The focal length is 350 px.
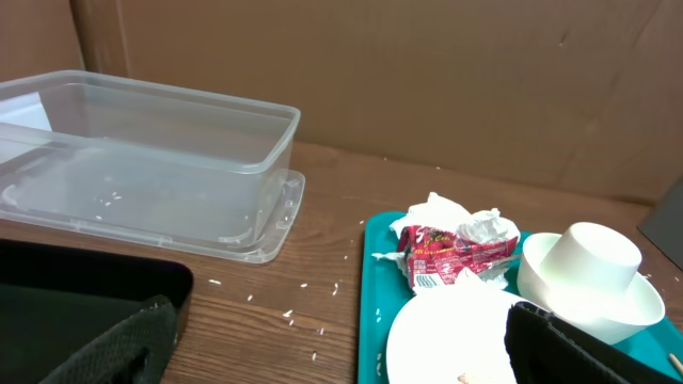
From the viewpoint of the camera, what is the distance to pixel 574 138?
0.57 m

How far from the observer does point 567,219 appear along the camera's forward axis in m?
0.52

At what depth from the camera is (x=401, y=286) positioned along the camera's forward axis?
34.0cm

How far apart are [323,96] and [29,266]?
0.44 m

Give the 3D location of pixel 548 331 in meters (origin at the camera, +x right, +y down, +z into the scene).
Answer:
(0.046, 0.031, 0.077)

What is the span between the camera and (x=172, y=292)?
0.905 feet

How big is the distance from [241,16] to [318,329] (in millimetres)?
479

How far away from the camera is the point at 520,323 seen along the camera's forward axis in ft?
0.29

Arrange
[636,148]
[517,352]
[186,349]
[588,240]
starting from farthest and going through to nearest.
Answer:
[636,148] > [588,240] > [186,349] > [517,352]

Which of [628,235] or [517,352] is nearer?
[517,352]

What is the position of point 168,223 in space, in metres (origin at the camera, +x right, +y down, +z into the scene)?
(-0.182, 0.032, 0.361)

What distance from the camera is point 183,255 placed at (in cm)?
33.7

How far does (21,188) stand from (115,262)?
0.20 m

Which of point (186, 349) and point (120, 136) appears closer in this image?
point (186, 349)

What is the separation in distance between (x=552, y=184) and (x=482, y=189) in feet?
0.49

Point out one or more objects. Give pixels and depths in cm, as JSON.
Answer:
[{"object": "cardboard wall", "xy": [427, 64], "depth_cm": 53.5}]

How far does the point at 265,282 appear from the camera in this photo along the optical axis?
324 mm

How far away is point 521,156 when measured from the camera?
23.36 inches
